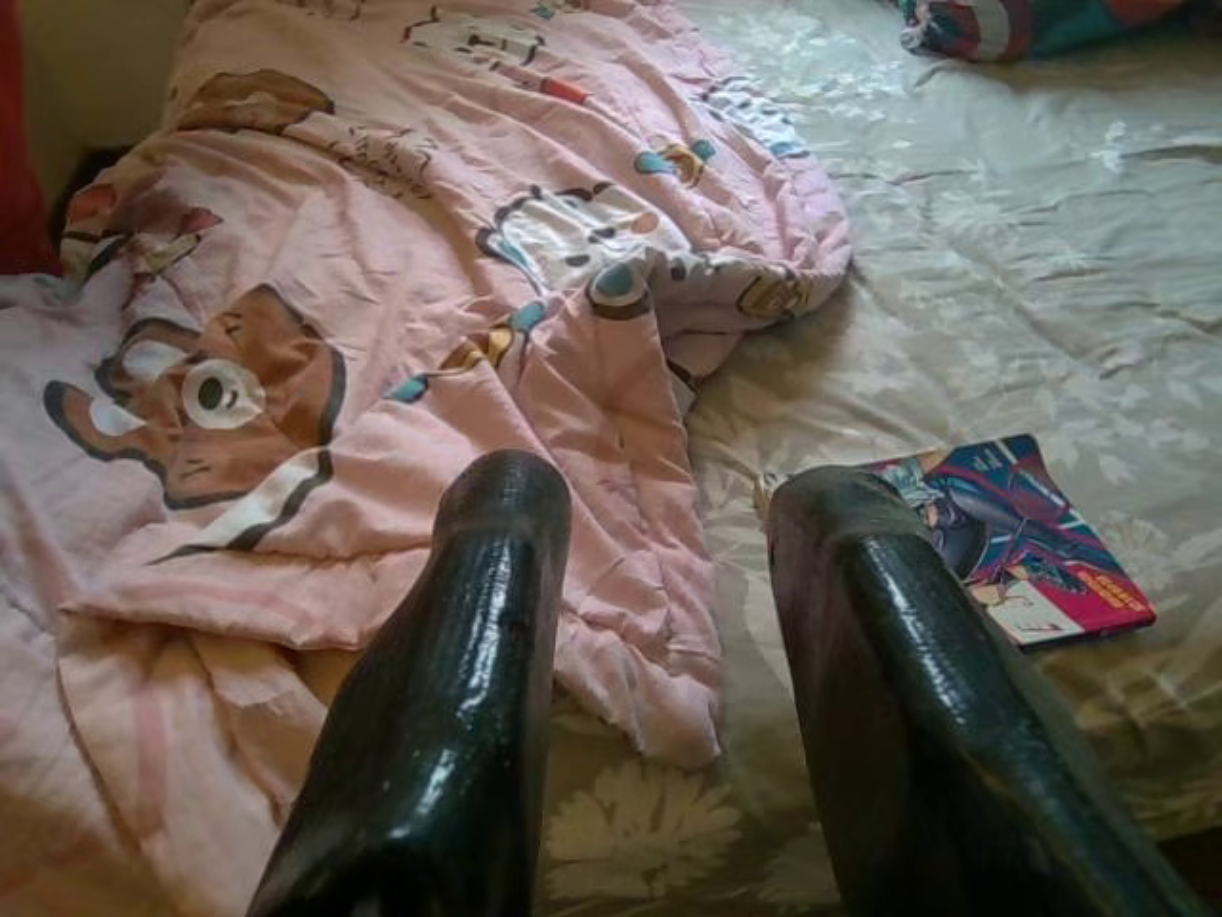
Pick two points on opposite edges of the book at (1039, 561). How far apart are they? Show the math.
Actual size ≈ 14.9 cm
Edge pixels: (947, 449), (1100, 634)
Size in pixels = sqrt((1100 - 947)^2 + (634 - 449)^2) = 240 px
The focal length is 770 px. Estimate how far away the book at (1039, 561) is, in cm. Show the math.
Distance from the camera = focal length * actual size / size in pixels = 770 * 14.9 / 240 = 47.8 cm
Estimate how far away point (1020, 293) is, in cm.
71.2
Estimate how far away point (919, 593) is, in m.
0.068
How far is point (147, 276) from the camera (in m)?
0.626
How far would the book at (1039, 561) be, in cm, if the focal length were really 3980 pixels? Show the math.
Distance from the camera = focal length * actual size / size in pixels = 3980 * 14.9 / 240 = 247.1 cm
